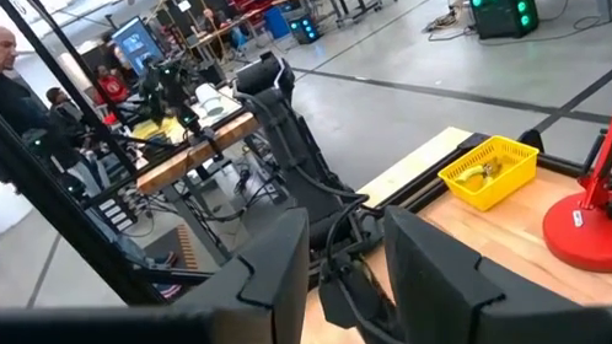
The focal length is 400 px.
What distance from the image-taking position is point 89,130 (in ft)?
6.572

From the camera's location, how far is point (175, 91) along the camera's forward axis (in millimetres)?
2008

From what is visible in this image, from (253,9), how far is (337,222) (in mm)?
5979

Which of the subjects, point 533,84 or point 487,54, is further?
point 487,54

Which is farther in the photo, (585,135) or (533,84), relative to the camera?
(533,84)

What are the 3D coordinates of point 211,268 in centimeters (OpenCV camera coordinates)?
(-56.1, 57.3, 242.0)

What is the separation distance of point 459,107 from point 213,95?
5.732 feet

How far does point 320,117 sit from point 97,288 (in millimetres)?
2362

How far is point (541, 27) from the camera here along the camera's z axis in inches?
129.05

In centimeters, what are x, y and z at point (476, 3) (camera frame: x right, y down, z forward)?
(152.5, -151.4, 346.7)

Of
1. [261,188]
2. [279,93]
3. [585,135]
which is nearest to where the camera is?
[279,93]

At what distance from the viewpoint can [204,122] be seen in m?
2.062

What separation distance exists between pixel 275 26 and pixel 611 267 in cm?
633.1

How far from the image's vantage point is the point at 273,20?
6.230m

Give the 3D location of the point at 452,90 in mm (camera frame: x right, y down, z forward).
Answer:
(1159, -647, 3098)

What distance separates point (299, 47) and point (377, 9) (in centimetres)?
142.6

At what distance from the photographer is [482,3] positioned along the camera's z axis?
11.208 ft

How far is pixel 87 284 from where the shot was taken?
3.185 m

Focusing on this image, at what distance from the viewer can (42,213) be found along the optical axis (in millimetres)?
565

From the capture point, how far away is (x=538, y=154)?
2.427 ft

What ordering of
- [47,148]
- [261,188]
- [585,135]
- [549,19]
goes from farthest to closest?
[549,19] > [261,188] > [585,135] > [47,148]

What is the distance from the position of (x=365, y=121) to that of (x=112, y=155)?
201.7 cm
